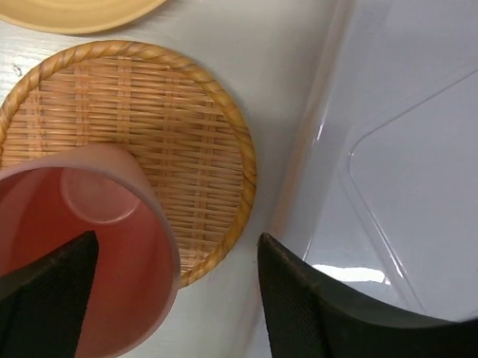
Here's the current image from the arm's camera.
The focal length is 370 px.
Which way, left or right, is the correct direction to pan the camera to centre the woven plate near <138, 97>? left
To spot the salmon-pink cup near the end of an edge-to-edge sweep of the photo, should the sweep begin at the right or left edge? right
